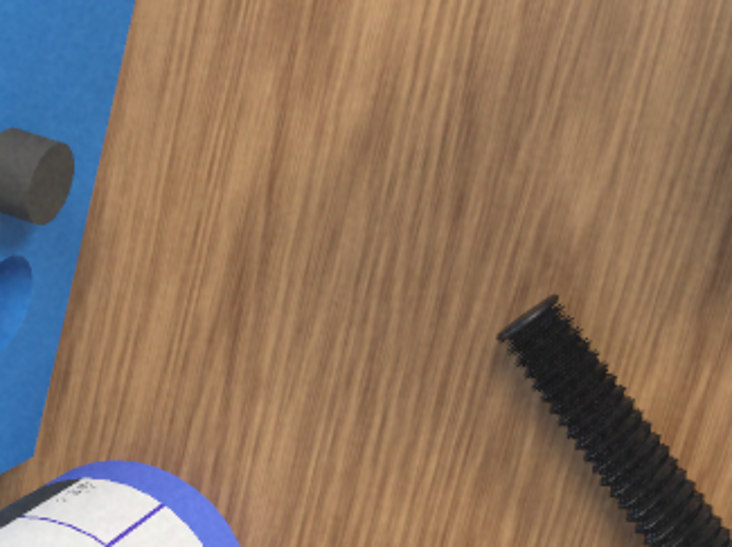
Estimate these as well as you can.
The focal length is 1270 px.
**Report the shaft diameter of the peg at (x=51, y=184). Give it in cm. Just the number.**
1.7

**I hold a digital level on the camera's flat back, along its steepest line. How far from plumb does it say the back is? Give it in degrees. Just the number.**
73

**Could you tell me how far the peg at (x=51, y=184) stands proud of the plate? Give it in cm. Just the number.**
1.1

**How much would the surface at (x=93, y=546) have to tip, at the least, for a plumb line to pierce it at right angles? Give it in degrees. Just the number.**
90

